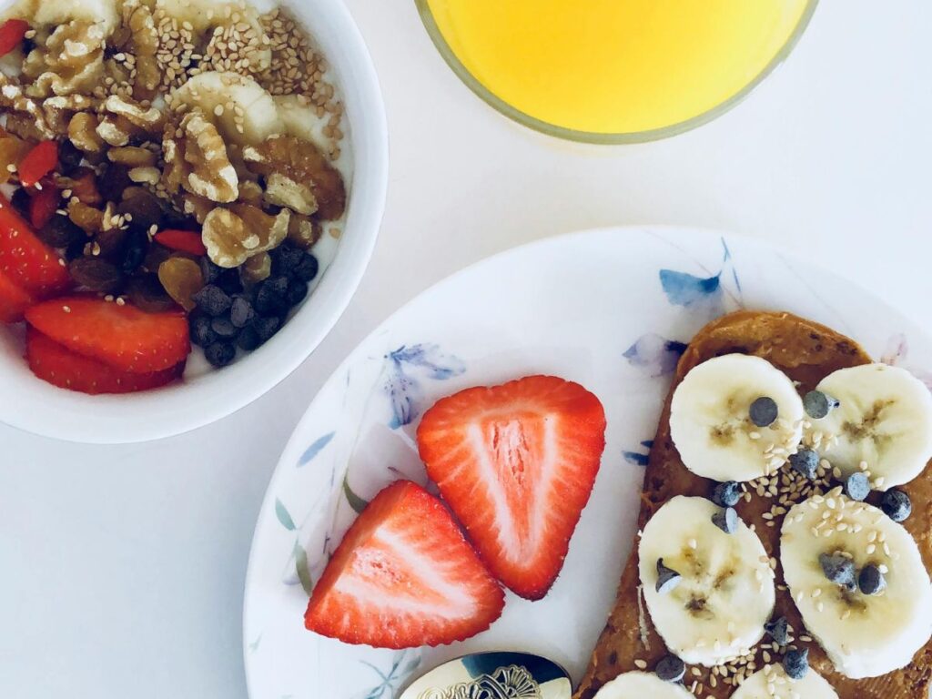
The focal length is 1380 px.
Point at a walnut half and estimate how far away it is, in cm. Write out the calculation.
Position in the image: (199, 160)
Edges: (179, 125), (224, 202)
Apparent size = √((224 - 179)² + (202 - 125)²) = 89 px
Real size ≈ 1.6 cm
Distance from the camera = focal length × real size / apparent size = 1380 × 1.6 / 89 = 24.8 cm
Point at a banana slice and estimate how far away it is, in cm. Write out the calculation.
Position in the image: (704, 582)
Edges: (674, 498), (731, 658)
Apparent size = √((731 - 674)² + (658 - 498)²) = 170 px
Real size ≈ 3.3 cm
Distance from the camera = focal length × real size / apparent size = 1380 × 3.3 / 170 = 26.8 cm
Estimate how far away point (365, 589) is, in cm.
26.6
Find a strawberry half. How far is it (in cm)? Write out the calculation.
Position in the image: (516, 471)
Edges: (509, 382), (528, 598)
Apparent size = √((528 - 509)² + (598 - 382)²) = 217 px
Real size ≈ 4.2 cm
Distance from the camera = focal length × real size / apparent size = 1380 × 4.2 / 217 = 26.7 cm
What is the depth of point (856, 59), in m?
0.274
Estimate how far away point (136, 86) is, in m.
0.250
